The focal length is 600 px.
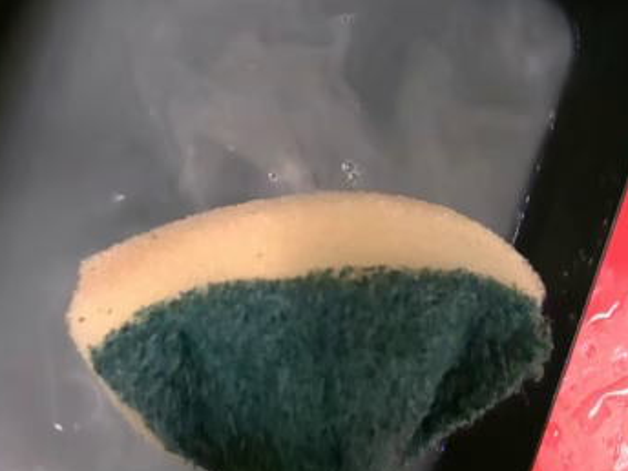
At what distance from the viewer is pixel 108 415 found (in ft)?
0.576

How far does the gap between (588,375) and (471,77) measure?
4.76 inches

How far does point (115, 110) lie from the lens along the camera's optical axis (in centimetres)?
17.6

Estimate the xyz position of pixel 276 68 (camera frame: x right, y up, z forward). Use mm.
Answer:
(-12, 52, 189)

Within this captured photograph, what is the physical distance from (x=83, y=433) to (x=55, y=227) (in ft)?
0.201

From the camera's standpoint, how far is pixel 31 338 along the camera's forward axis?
0.170 meters

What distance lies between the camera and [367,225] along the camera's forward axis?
66mm

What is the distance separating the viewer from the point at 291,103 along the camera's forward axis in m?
0.190

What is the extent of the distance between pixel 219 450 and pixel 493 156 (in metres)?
0.170

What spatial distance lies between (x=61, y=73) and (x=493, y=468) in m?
0.176

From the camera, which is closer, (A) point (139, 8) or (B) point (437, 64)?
(A) point (139, 8)

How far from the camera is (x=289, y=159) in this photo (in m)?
0.190

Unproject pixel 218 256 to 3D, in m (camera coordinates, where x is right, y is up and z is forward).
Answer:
(-0.010, -0.002, 0.065)

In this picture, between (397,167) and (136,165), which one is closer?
(136,165)

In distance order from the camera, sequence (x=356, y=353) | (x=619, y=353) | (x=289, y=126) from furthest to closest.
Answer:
(x=619, y=353)
(x=289, y=126)
(x=356, y=353)

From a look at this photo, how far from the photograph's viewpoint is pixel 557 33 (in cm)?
21.6

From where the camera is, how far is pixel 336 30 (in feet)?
0.636

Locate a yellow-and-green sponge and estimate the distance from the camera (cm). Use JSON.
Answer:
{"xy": [307, 351], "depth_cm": 6.3}

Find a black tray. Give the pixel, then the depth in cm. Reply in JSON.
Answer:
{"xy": [198, 104], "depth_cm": 18.2}
